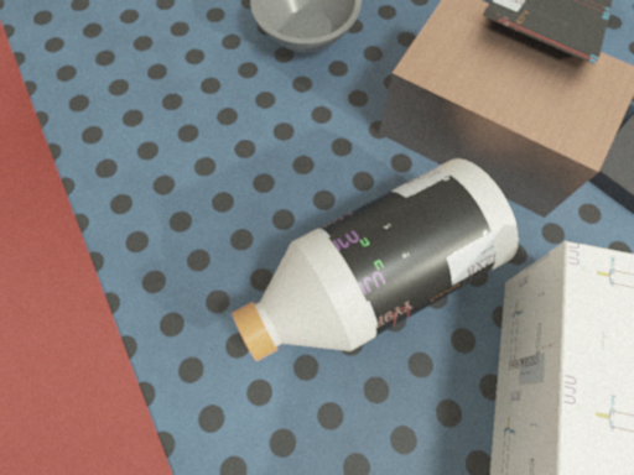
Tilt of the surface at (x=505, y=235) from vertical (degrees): 44
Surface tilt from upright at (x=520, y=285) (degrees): 0
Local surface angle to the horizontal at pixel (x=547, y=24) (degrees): 25
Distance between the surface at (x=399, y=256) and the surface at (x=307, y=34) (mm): 217
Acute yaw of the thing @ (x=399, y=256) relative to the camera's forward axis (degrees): 61
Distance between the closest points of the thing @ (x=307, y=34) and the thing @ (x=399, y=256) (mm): 123
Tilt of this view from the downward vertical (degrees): 20
